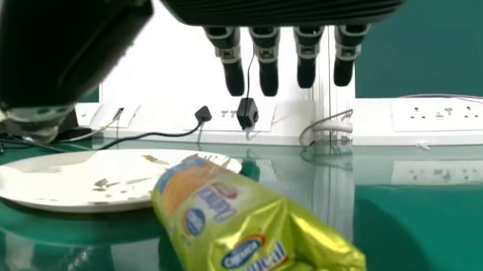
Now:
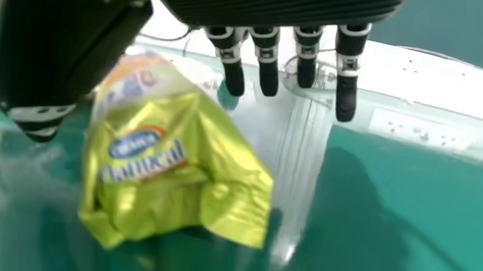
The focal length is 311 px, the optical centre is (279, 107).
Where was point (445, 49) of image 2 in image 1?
[445, 89]
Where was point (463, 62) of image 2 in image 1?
[465, 96]
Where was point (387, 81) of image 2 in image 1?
[399, 132]
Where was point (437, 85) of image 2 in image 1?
[447, 124]
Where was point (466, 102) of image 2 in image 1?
[477, 133]
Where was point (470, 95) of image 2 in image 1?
[479, 125]
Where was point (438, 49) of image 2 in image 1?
[439, 90]
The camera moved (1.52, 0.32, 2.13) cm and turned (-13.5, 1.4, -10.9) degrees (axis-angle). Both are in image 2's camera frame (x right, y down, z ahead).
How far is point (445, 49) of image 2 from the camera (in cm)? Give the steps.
Same point in image 1: (445, 89)
Lens distortion: too large to triangulate
Depth by eye ≈ 60.8 cm
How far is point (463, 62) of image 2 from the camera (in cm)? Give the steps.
Same point in image 1: (465, 96)
Lens distortion: too large to triangulate
Depth by eye ≈ 59.8 cm
